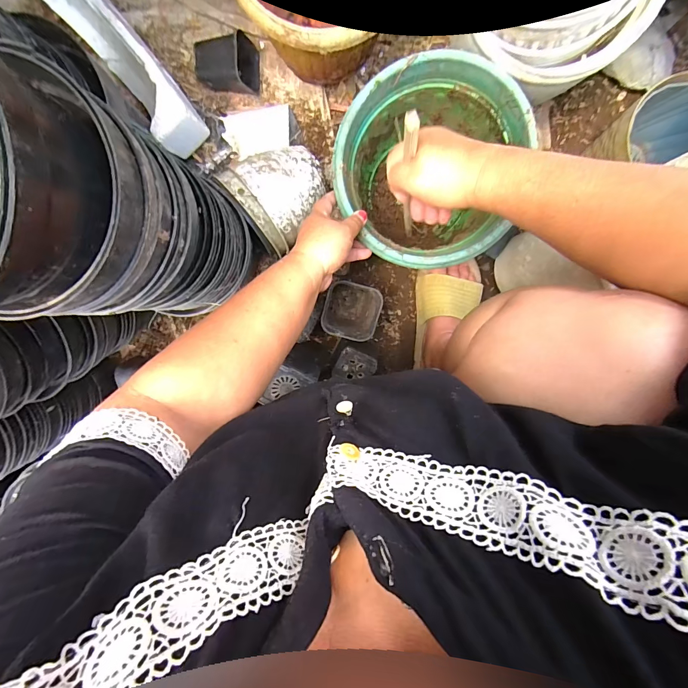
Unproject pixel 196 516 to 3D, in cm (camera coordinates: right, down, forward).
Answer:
(-7.3, 8.5, 17.1)

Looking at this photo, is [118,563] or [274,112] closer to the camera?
[118,563]

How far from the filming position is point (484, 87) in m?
0.413

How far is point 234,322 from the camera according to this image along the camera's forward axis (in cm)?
31.3

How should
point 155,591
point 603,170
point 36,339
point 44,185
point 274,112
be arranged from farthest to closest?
point 274,112
point 36,339
point 603,170
point 44,185
point 155,591

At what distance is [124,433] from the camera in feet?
0.747

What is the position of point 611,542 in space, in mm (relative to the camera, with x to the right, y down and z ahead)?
(99, 73, 127)

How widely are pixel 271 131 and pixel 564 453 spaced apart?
1.972ft

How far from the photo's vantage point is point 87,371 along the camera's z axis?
0.469m

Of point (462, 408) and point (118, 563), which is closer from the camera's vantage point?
point (118, 563)

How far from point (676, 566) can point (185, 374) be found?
28.5 centimetres

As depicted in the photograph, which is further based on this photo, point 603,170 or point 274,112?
point 274,112

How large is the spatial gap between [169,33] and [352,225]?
48.5 cm

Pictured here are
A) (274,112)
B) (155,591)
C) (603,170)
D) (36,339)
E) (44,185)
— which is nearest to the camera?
(155,591)

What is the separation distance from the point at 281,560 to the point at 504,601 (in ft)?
0.332

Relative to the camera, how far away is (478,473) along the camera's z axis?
0.565 feet

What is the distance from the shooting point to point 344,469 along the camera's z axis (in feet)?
0.636

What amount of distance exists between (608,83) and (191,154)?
26.64 inches

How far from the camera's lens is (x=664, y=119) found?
0.490 metres

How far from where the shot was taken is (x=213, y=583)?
0.151 metres

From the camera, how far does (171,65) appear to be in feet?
1.879

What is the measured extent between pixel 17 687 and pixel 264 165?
20.08 inches

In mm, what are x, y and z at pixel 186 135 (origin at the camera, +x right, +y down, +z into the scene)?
(-241, -320, 529)
